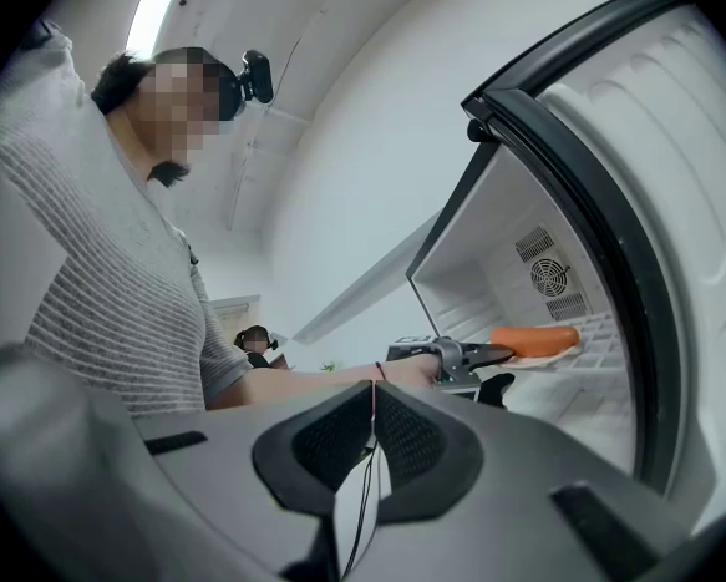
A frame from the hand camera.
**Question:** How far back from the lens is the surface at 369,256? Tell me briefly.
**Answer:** I'd estimate 42.5 inches.

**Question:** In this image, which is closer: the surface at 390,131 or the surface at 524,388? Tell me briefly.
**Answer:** The surface at 524,388 is closer.

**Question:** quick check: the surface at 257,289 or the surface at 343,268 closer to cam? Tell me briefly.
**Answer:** The surface at 343,268 is closest.

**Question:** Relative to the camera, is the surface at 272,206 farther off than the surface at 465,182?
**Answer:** yes

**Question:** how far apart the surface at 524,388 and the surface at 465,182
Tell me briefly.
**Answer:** Estimated: 20.2 inches.

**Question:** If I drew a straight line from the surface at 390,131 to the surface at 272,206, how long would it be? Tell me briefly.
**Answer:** Just about 61.8 inches.

